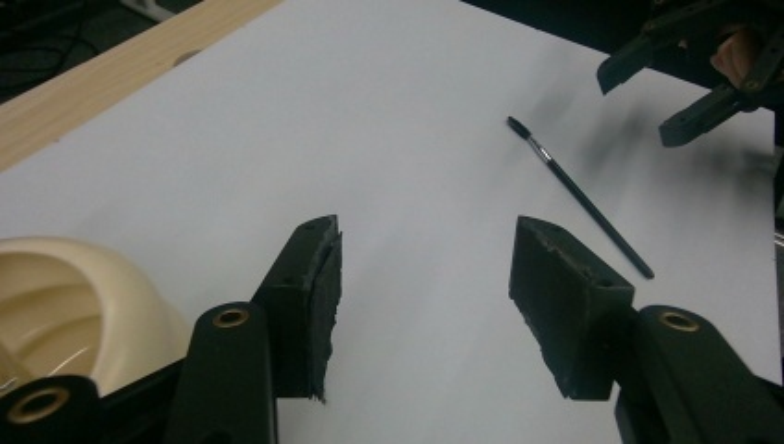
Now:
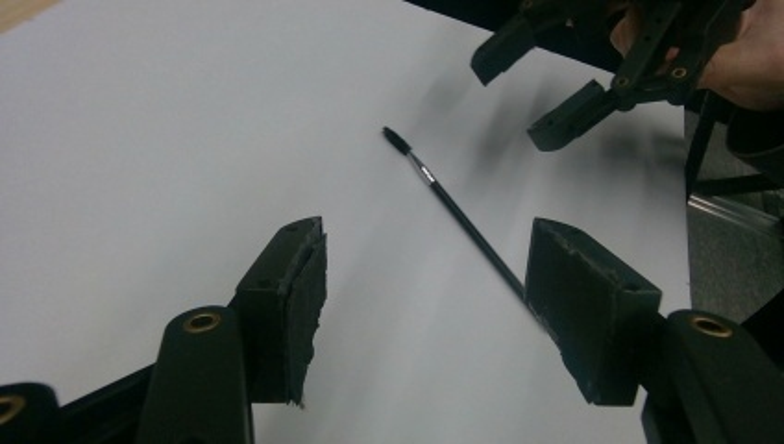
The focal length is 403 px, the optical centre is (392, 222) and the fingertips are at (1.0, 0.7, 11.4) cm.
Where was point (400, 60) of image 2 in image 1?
[516, 70]
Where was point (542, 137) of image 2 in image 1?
[671, 133]
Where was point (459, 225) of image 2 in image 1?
[577, 201]
